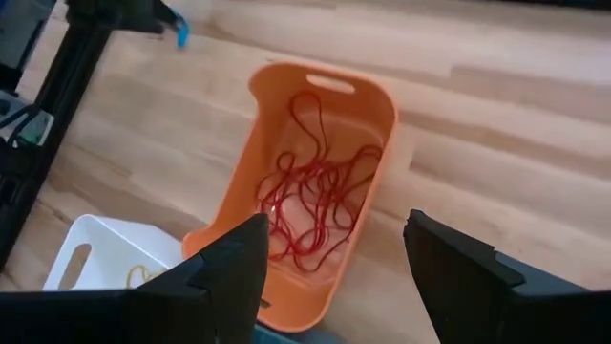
In this image, the orange basket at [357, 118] sits on the gripper's right.
The forward offset of the orange basket from the gripper's fingertips along the approach axis is 22.0 centimetres.
